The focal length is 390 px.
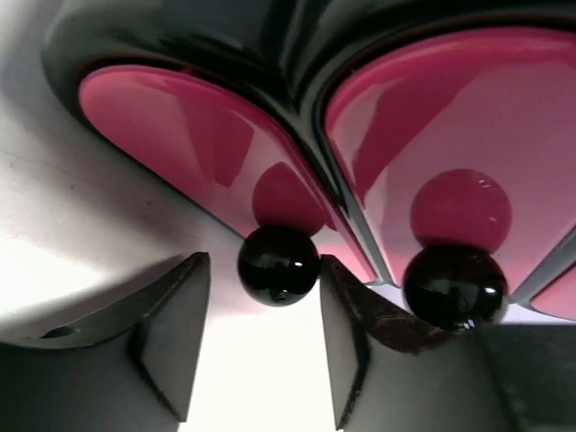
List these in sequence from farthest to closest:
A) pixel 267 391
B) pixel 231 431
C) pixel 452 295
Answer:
pixel 267 391, pixel 231 431, pixel 452 295

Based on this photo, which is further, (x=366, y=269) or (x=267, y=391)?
(x=267, y=391)

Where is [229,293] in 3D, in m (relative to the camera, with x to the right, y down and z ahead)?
(-0.028, 0.037, 0.184)

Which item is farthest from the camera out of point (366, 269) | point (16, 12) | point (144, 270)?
point (366, 269)

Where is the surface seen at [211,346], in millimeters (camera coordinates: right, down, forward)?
(-34, 58, 172)

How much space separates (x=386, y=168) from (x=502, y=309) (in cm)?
6.1

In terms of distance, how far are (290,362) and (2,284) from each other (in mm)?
212

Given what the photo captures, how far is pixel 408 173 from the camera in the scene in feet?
0.269

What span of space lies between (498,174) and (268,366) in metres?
0.194

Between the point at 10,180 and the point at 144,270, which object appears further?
the point at 144,270

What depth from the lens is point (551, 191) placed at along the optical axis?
3.06 inches

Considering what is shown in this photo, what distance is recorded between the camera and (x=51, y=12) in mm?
92

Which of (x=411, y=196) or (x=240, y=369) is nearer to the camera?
(x=411, y=196)

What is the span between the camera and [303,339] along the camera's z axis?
29.0 cm

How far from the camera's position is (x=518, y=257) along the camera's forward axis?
0.114 m

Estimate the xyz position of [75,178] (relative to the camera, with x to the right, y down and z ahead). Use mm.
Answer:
(-57, -10, 102)

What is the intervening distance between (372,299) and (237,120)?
5.4 cm

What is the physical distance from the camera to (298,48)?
6.1cm

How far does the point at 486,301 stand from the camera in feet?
0.354

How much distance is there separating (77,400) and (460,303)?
3.72 inches

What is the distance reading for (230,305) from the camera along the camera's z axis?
186 millimetres

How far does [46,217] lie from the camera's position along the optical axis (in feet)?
0.311
